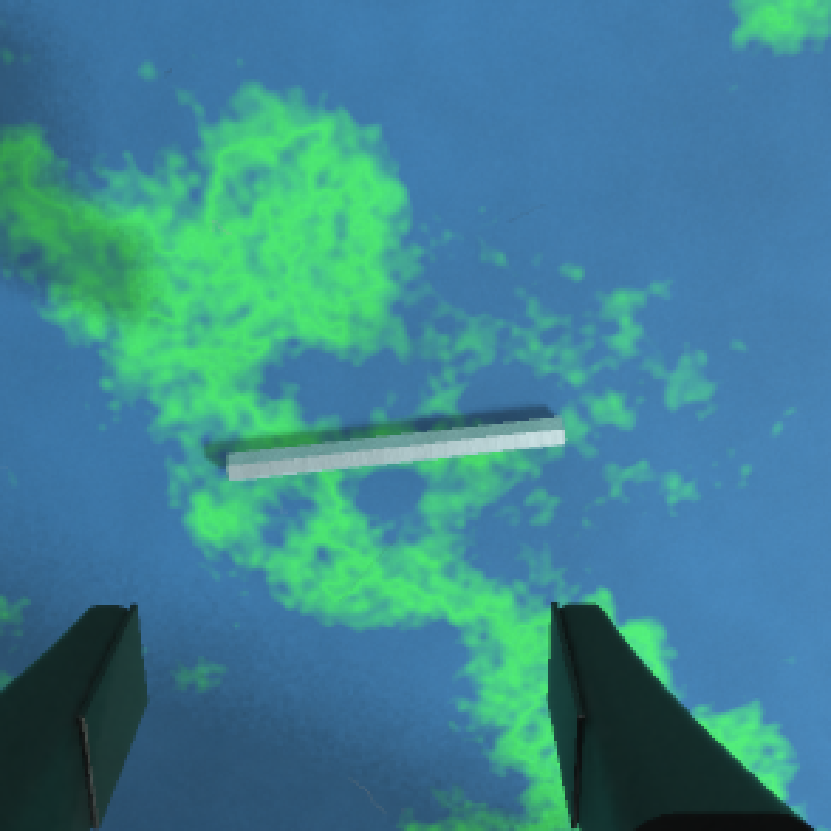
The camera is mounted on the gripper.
Q1. how about pixel 674,388, up or down from the tool axis in the gripper cam?
A) down
B) up
A1. B

Q2. What's the planar correction from the current tool axis to the driver bit seen at 397,448?
A2. 0.006 metres to the right; 0.003 metres up.

Q3. Horizontal alignment with pixel 674,388 requires moving which way, left or right?
A) left
B) right
A3. B

Q4. Robot self-check: advance 0.1 metres in gripper direction; still short of the driver bit seen at 397,448?
A) Yes
B) No
A4. B

